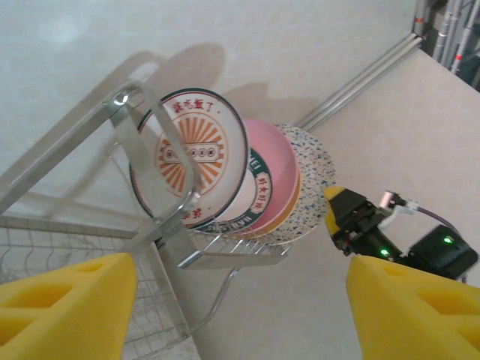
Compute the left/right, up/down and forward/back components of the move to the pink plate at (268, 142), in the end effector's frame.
The hand-frame displacement from the fingertips to the pink plate at (268, 142) is 4.2 centimetres right, 11.6 centimetres down and 38.9 centimetres forward.

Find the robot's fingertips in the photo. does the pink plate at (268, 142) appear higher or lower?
In the photo, the pink plate at (268, 142) appears higher than the robot's fingertips.

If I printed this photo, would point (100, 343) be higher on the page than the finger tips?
No.

